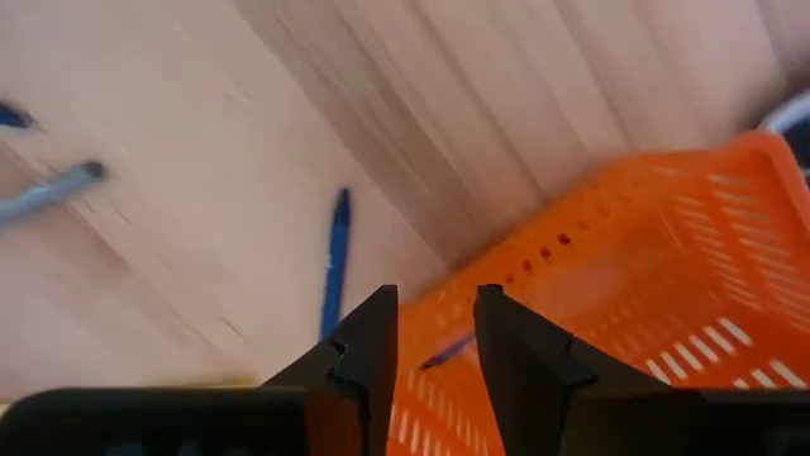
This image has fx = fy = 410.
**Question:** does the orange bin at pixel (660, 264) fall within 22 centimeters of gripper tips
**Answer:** Yes

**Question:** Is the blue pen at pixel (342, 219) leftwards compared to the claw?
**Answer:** Yes

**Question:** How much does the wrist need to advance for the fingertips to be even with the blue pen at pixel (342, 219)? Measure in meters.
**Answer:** 0.063 meters

